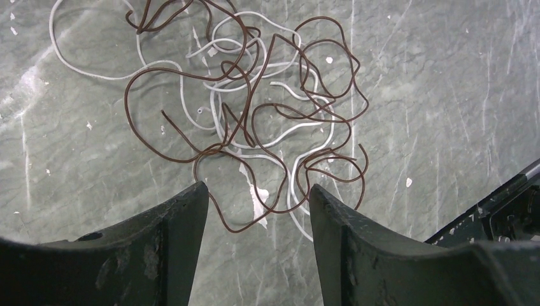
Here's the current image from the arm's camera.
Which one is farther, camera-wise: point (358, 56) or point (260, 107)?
point (358, 56)
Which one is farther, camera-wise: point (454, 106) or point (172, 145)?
point (454, 106)
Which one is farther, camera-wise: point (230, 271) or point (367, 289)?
point (230, 271)
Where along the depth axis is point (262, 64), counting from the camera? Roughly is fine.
237 millimetres
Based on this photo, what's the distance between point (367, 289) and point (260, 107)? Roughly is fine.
190 millimetres
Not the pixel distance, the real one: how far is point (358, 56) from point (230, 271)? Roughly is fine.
236 millimetres
